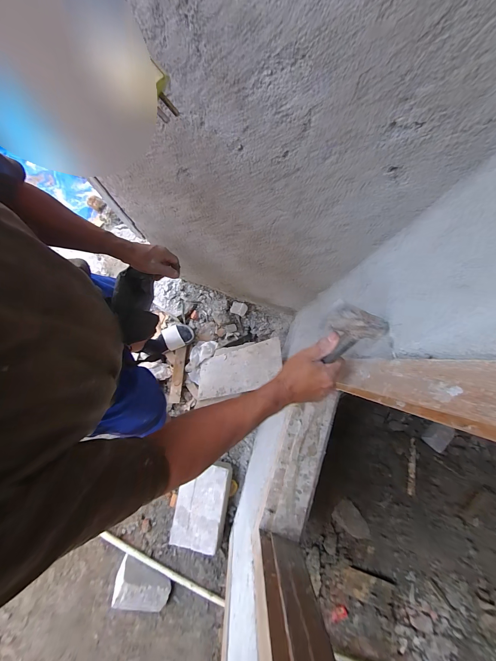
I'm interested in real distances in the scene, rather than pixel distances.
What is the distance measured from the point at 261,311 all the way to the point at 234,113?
38.28 inches

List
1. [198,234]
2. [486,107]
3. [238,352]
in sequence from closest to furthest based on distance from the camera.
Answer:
[486,107]
[198,234]
[238,352]

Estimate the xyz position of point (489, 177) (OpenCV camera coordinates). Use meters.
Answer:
(0.233, -0.151, 0.247)

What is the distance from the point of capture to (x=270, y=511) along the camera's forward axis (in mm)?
696

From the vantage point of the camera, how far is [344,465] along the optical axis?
116.8 cm

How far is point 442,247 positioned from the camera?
0.958 ft

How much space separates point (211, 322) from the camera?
1256mm

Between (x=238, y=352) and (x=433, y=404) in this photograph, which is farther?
(x=238, y=352)

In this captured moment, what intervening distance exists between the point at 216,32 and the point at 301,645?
30.75 inches

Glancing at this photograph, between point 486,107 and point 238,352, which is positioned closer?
point 486,107

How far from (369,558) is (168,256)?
1.38 meters

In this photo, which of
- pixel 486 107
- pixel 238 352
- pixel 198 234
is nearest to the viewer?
pixel 486 107

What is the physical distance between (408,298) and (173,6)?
1.235 feet

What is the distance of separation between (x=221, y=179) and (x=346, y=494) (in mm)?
1262

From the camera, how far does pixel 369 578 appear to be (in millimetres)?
1128

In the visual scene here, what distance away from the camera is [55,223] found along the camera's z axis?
0.40m

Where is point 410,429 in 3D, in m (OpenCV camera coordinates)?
(0.688, 0.407, 1.183)

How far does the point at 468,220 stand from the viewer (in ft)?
0.86

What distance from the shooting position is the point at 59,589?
3.769 feet

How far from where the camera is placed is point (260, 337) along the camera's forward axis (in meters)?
1.27

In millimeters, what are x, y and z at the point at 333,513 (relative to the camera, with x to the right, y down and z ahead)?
(338, 722, 1140)

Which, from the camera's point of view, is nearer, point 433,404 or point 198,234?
point 433,404

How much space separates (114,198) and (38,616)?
5.474ft
